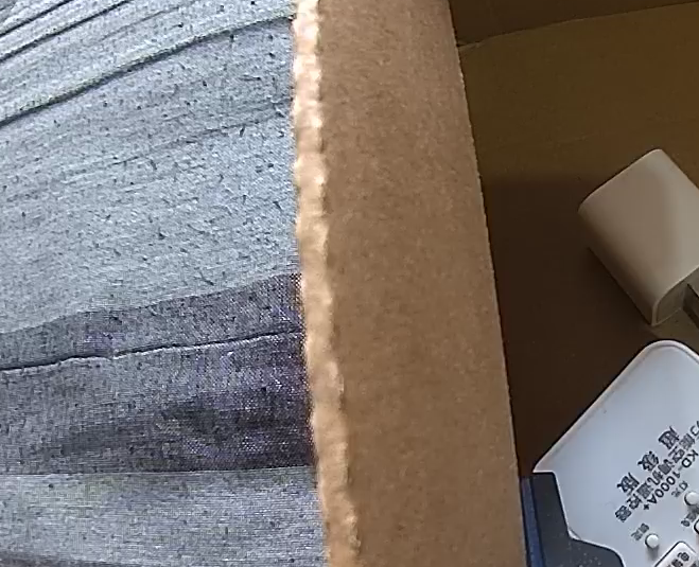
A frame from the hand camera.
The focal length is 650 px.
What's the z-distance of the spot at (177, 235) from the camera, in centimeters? 20.7
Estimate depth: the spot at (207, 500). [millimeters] 171
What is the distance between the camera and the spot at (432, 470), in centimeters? 6.6
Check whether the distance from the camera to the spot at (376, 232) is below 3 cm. Nope.
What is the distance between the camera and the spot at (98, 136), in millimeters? 244
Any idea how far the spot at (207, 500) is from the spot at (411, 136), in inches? 5.0
